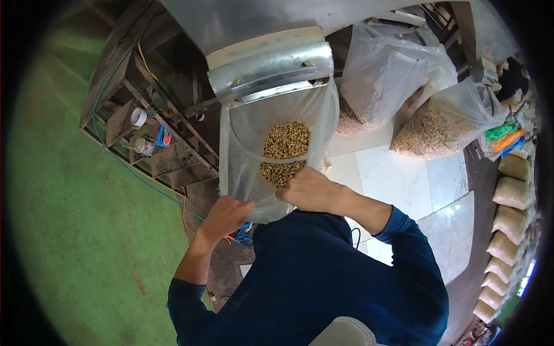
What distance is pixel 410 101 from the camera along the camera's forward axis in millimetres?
1306

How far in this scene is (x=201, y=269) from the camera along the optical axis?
33.2 centimetres

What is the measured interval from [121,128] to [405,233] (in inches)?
50.93

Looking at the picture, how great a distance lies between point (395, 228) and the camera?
29.6 cm

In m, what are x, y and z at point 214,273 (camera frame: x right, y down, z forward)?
(-0.655, 1.022, 1.526)

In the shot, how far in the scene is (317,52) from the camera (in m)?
0.351

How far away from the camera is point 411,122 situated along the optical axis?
3.729 feet

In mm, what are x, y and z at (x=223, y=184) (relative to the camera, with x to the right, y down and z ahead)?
(-139, 27, 438)

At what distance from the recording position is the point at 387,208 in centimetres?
31.8

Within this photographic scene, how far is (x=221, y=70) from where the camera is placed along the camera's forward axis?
0.368 metres

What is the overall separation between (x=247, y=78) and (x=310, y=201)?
0.318m

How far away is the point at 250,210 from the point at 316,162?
0.607ft

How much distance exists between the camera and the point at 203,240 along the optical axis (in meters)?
0.351

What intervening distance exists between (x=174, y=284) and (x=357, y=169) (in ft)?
4.809

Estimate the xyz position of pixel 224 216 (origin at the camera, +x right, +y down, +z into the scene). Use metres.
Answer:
(-0.117, 0.094, 0.366)

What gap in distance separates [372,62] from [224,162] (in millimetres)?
723

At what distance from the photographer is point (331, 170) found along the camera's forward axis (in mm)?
1409

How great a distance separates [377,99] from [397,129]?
89.6 centimetres
